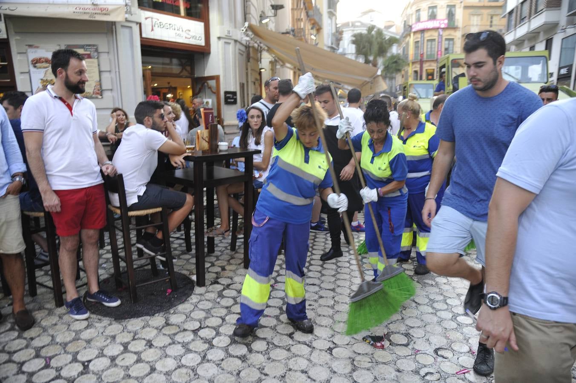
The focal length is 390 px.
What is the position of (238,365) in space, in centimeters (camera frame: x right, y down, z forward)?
(-33, 118, 265)

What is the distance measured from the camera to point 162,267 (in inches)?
170

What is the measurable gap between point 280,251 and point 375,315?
2496mm

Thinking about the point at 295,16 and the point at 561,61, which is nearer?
the point at 561,61

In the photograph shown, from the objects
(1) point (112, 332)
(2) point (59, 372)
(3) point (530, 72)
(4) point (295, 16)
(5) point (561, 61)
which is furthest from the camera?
(4) point (295, 16)

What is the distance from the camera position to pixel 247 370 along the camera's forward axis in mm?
2600

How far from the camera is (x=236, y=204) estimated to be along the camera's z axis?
4.99 meters

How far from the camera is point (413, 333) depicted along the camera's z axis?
3.08 meters

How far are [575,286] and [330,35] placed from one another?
4913 cm

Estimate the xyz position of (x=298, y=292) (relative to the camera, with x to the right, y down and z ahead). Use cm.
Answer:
(8, 79, 304)

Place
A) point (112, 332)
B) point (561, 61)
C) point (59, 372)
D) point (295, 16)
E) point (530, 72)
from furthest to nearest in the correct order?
1. point (295, 16)
2. point (561, 61)
3. point (530, 72)
4. point (112, 332)
5. point (59, 372)

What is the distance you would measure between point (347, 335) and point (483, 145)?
152 centimetres

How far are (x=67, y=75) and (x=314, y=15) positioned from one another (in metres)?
30.6

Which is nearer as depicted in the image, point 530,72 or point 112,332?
point 112,332

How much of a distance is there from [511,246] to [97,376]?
2.54 meters

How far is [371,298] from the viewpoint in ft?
8.61

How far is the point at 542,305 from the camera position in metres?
1.35

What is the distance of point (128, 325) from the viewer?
314 centimetres

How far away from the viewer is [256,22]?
13.8 meters

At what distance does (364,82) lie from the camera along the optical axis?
11.8 m

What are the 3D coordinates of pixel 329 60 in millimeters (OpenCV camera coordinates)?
(1196, -3773, 11234)

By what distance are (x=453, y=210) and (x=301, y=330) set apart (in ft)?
4.91

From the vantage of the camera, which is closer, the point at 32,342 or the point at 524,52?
the point at 32,342
